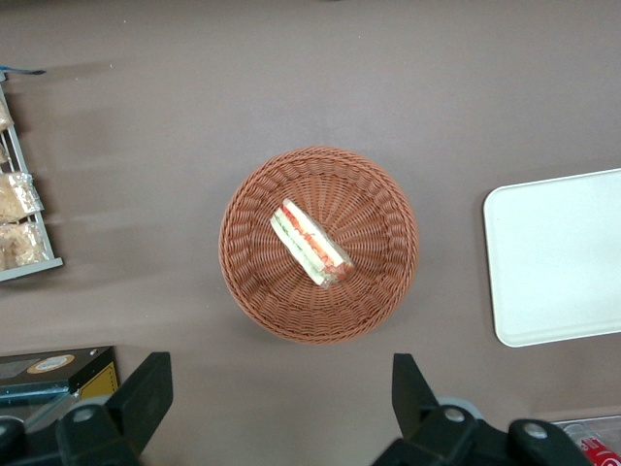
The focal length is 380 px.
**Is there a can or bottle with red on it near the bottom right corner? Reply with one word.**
Yes

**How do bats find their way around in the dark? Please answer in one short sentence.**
Many bats use echolocation, making sounds and listening for the echoes.

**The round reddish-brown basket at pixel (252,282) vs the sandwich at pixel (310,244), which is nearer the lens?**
The sandwich

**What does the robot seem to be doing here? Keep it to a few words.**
Moving packaged food between containers

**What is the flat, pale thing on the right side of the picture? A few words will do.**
A white rectangular tray

